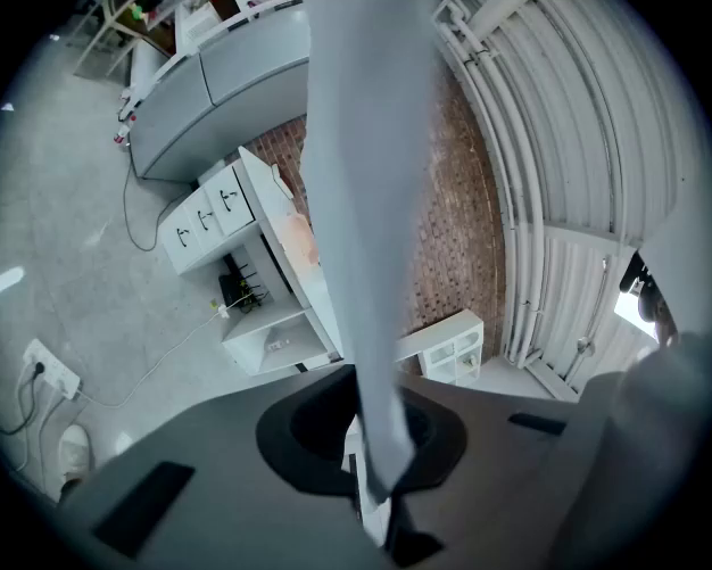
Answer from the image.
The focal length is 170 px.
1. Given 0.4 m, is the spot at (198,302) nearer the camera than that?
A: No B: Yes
A
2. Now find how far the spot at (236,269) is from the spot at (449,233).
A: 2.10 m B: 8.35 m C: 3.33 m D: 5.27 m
A
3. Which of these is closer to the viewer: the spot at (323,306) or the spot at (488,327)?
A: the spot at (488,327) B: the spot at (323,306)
B
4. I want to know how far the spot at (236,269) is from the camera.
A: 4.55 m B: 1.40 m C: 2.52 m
B
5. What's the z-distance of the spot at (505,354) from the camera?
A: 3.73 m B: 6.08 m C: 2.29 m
C
